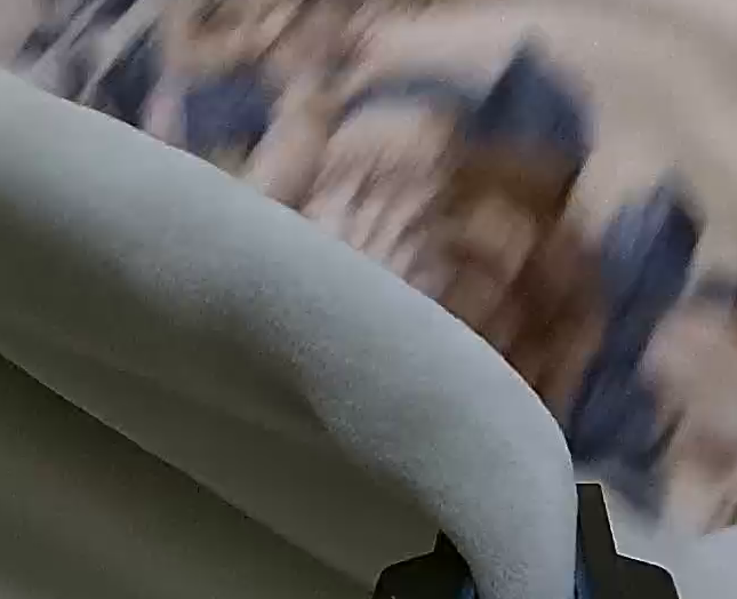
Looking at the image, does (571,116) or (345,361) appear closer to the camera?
(345,361)

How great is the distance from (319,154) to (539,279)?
0.060m

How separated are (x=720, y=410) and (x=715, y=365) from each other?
1.1 cm

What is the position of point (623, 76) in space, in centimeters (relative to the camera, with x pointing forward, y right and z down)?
(14.8, 5.7, -5.2)

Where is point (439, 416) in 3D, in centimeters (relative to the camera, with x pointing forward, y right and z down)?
(11.0, 1.1, 1.8)

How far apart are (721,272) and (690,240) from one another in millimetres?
10

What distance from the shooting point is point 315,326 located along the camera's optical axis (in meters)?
0.113

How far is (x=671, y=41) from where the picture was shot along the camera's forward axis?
0.145 metres

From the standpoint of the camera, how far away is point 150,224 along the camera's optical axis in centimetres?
12.2

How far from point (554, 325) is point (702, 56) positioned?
7.3 centimetres

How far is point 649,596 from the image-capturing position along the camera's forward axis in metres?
0.091

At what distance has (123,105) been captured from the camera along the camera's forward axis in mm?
184

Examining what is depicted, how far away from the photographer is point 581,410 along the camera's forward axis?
0.152m

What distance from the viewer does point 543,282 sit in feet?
0.510

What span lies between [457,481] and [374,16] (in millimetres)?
114

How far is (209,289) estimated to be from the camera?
12.0 cm

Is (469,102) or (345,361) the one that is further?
(469,102)

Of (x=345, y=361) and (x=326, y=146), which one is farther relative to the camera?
(x=326, y=146)

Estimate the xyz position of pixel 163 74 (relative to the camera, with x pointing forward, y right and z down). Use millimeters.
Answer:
(180, -58, -60)

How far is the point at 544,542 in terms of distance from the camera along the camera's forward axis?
101mm
